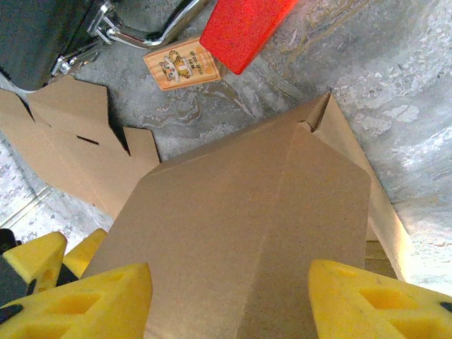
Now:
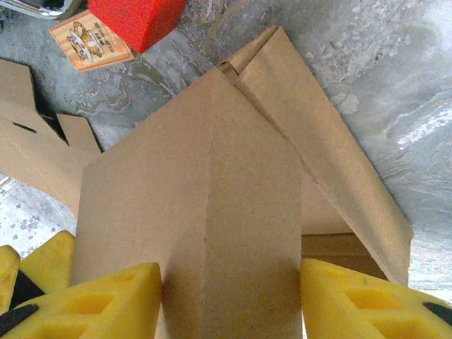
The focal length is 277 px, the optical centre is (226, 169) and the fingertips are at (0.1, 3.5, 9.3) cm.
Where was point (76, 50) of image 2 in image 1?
[165, 73]
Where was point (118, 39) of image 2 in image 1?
[209, 64]
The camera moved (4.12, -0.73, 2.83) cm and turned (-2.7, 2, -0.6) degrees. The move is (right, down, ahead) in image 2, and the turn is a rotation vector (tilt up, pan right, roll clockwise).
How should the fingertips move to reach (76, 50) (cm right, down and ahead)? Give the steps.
Same point in image 1: (165, 73)
Lens distortion: small
Without the rotation = (165, 73) rotated by (2.7, -2, 0.6) degrees = (155, 57)
Disparity in x = 155 - 76 = 79 px
Pixels from centre = 155 - 226 = -71 px
Depth = (focal length * move right - pixels from centre * move ahead) / disparity = (277 * 4.12 - (-71) * 2.83) / 79 = (1141.24 - (-200.93)) / 79 = 1342.17 / 79 = 17.0 cm
Right of the camera: about -9.4 cm
Down from the camera: about -7.4 cm
Offset = (right, down, depth) - fingertips = (-9.4, -7.4, 17.0) - (0.1, 3.5, 9.3) = (-9.5, -10.9, 7.7) cm
Would closing now pinch that exact spot? no
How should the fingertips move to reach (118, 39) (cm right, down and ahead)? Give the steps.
Same point in image 1: (209, 64)
Lens distortion: small
Without the rotation = (209, 64) rotated by (2.7, -2, 0.6) degrees = (200, 48)
Disparity in x = 200 - 118 = 82 px
Pixels from centre = 200 - 226 = -26 px
Depth = (focal length * move right - pixels from centre * move ahead) / disparity = (277 * 4.12 - (-26) * 2.83) / 82 = (1141.24 - (-73.58)) / 82 = 1214.82 / 82 = 14.8 cm
Right of the camera = (x - centre x) * depth / focal length = (118 - 226) * 14.8 / 277 = -5.8 cm
Down from the camera = (y - centre y) * depth / focal length = (39 - 169) * 14.8 / 277 = -6.9 cm
Offset = (right, down, depth) - fingertips = (-5.8, -6.9, 14.8) - (0.1, 3.5, 9.3) = (-5.9, -10.4, 5.5) cm
Would closing now pinch that exact spot? no
